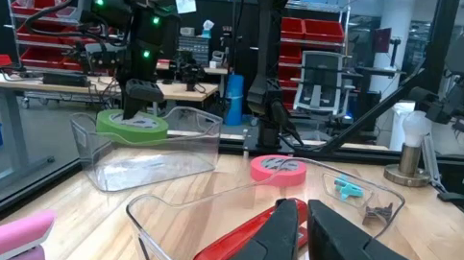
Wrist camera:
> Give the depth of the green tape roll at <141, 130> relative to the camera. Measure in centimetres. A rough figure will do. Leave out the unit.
54
